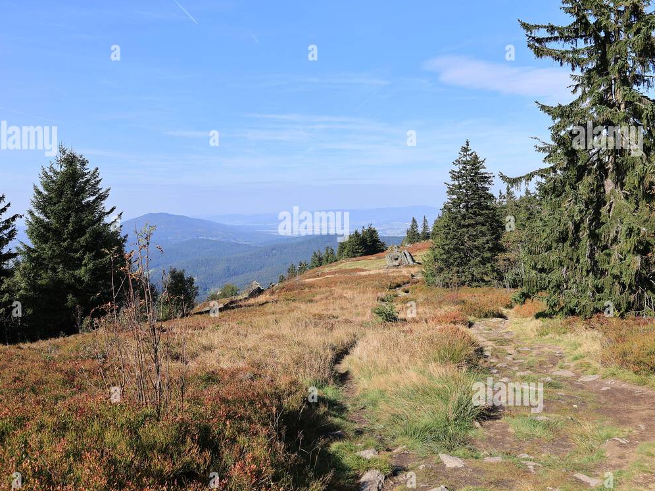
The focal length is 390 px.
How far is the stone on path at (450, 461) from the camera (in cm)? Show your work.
Edge pixels: (439, 457), (464, 464)
True span ~ 37.4 cm
Span in the image = sqrt((464 - 439)**2 + (464 - 457)**2) = 26 px
Depth = focal length * true span / span in the image = 390 * 37.4 / 26 = 561.0 cm
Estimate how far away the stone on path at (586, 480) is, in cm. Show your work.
Edge pixels: (574, 476), (602, 484)
True span ~ 35.3 cm
Span in the image = sqrt((602 - 574)**2 + (484 - 476)**2) = 29 px
Depth = focal length * true span / span in the image = 390 * 35.3 / 29 = 474.7 cm
